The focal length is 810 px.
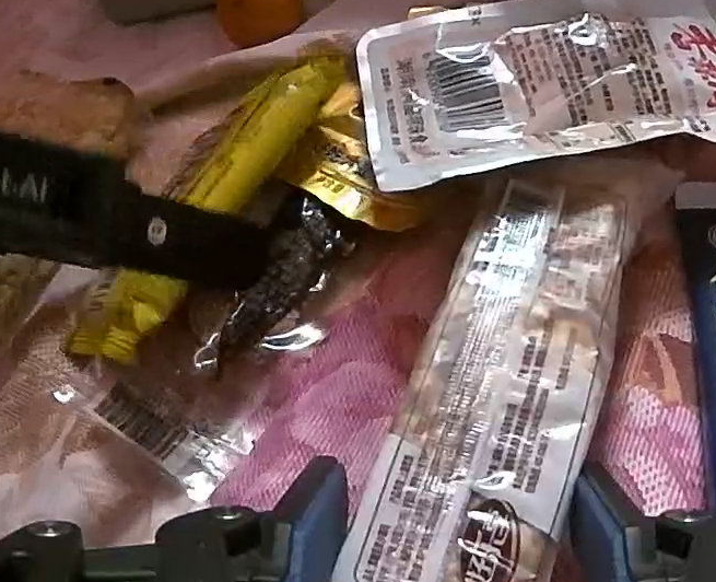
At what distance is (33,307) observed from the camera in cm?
25.5

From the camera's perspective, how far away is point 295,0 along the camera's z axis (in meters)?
0.299

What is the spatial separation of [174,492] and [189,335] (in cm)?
4.6

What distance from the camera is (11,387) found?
9.35 inches

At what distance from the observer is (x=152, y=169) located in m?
0.280

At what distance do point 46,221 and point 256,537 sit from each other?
74mm

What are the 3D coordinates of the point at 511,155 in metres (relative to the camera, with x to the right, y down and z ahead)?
(0.039, -0.035, 0.205)

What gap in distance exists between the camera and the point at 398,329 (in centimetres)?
20.9

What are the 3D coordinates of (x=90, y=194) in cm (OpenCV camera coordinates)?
(-5.0, -1.8, 14.7)

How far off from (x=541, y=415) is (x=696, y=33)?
159 millimetres

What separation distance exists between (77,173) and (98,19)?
26.0 centimetres

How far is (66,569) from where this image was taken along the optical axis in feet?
0.270

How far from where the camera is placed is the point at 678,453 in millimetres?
168

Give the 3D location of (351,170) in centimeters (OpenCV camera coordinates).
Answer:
(-0.2, -3.4, 22.8)

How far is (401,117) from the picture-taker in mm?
229

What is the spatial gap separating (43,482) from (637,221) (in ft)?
0.561

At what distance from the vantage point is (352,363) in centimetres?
20.7
